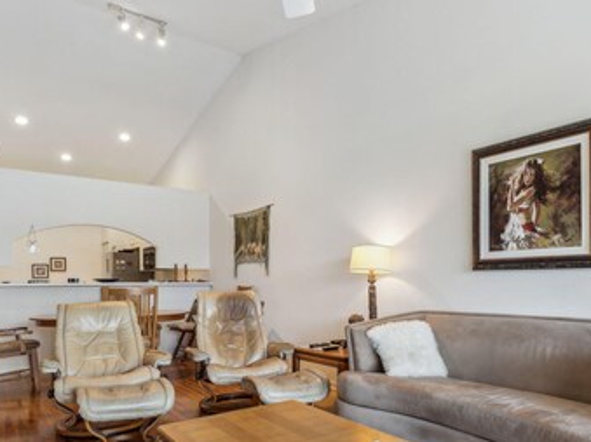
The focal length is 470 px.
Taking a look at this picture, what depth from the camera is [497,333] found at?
2.91 m

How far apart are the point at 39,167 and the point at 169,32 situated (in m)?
3.98

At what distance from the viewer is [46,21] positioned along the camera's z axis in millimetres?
5531

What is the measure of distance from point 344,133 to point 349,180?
0.48 metres

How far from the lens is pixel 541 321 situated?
9.06ft

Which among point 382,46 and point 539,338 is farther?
point 382,46

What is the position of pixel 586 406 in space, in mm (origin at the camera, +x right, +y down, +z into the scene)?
(1519, 968, 2263)

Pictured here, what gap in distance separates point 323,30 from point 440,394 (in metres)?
3.96

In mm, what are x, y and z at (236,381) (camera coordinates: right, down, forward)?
(-430, 1201, 3392)

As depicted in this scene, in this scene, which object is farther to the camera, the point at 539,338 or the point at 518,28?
the point at 518,28

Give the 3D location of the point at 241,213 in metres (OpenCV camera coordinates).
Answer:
(-0.70, -0.07, 6.38)

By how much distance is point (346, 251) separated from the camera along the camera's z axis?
4.60 m

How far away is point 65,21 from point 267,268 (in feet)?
11.4

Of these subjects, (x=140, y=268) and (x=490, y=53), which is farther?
(x=140, y=268)

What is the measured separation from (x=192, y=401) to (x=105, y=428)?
1.06 m

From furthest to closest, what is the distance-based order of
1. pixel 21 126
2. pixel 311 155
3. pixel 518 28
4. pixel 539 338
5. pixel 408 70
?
pixel 21 126
pixel 311 155
pixel 408 70
pixel 518 28
pixel 539 338

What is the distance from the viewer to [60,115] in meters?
7.08

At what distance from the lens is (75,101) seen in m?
6.85

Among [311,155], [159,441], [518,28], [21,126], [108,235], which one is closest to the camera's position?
[159,441]

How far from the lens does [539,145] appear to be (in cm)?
306

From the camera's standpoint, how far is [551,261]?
9.55 ft

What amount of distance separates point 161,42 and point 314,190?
227 centimetres

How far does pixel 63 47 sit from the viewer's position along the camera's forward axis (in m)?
5.90
